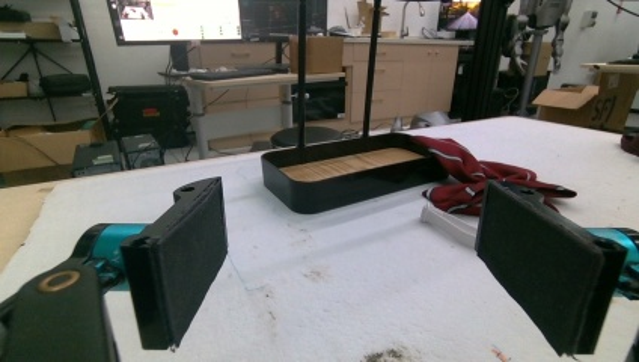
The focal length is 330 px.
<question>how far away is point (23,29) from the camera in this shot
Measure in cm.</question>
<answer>214 centimeters.</answer>
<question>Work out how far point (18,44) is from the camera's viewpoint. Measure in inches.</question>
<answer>90 inches.</answer>
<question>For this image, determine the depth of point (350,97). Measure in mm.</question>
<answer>2822 millimeters.</answer>
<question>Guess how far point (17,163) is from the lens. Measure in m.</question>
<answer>1.92 meters.</answer>
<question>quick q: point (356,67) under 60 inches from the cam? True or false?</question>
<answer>False.</answer>
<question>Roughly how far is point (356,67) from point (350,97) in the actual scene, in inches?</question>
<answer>10 inches.</answer>
